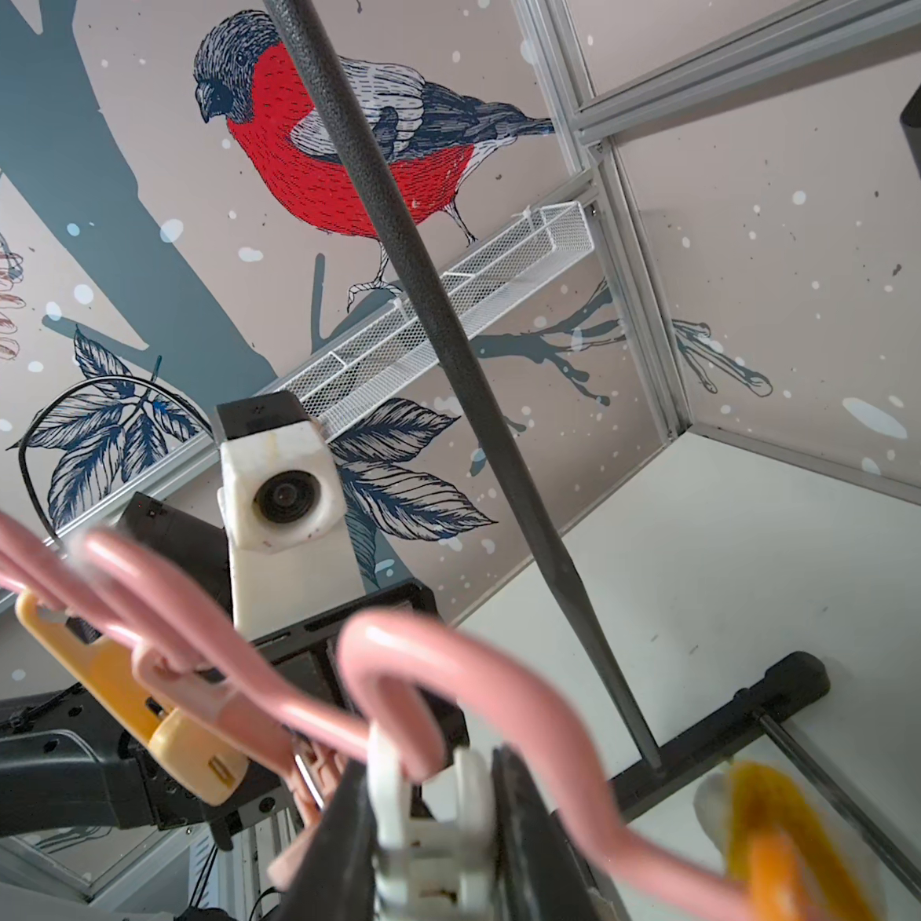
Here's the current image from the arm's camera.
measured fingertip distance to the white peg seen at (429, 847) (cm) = 1.7
